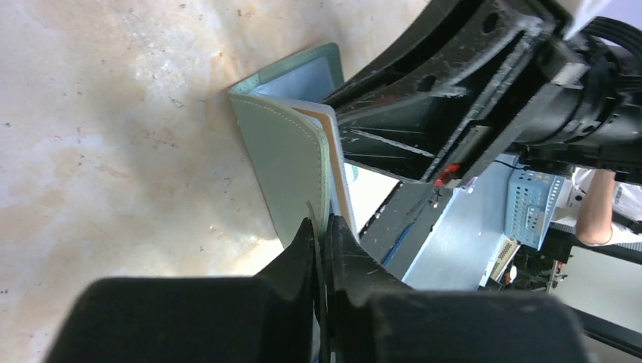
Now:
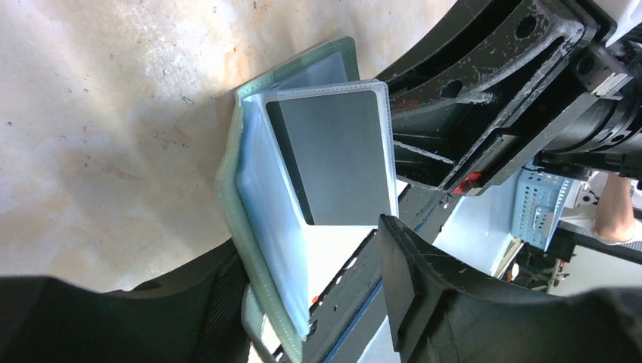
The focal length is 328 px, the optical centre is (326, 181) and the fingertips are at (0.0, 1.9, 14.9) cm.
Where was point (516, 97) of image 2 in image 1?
[486, 90]
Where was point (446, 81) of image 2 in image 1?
[420, 76]
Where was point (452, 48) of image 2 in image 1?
[426, 44]
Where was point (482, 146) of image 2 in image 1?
[459, 138]
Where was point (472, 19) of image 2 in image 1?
[443, 17]
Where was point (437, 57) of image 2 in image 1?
[413, 54]
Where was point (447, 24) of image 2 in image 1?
[421, 23]
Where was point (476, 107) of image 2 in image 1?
[451, 101]
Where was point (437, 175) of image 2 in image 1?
[418, 169]
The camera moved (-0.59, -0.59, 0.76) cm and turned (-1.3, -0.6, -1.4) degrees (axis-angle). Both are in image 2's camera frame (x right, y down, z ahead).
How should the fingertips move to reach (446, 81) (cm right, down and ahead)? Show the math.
Same point in image 1: (420, 76)
Lens distortion: small
Without the rotation = (420, 76) rotated by (1.3, 0.6, 1.4) degrees = (427, 70)
Parallax in x = 427 - 446 = -19 px
Pixels from centre = 427 - 326 = 101 px
Depth = (focal length · move right - pixels from centre · move ahead) / parallax = (328 · (-0.59) - 101 · 0.76) / (-19) = (-193.52 - 76.76) / (-19) = -270.28 / (-19) = 14.2 cm
Right of the camera = (x - centre x) · depth / focal length = (446 - 326) · 14.2 / 328 = 5.2 cm
Down from the camera = (y - centre y) · depth / focal length = (81 - 181) · 14.2 / 328 = -4.3 cm
From the fingertips = (right, down, depth) - fingertips = (5.2, -4.3, 14.2) - (0.0, 1.9, 14.9) = (5.2, -6.2, -0.7) cm
Between the fingers? no
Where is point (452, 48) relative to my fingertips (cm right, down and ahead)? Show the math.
Same point in image 1: (426, 44)
Lens distortion: small
Without the rotation = (426, 44) rotated by (1.3, 0.6, 1.4) degrees = (434, 37)
Parallax in x = 434 - 452 = -18 px
Pixels from centre = 434 - 326 = 108 px
Depth = (focal length · move right - pixels from centre · move ahead) / parallax = (328 · (-0.59) - 108 · 0.76) / (-18) = (-193.52 - 82.08) / (-18) = -275.6 / (-18) = 15.3 cm
Right of the camera = (x - centre x) · depth / focal length = (452 - 326) · 15.3 / 328 = 5.9 cm
Down from the camera = (y - centre y) · depth / focal length = (48 - 181) · 15.3 / 328 = -6.2 cm
From the fingertips = (right, down, depth) - fingertips = (5.9, -6.2, 15.3) - (0.0, 1.9, 14.9) = (5.9, -8.1, 0.4) cm
Between the fingers? no
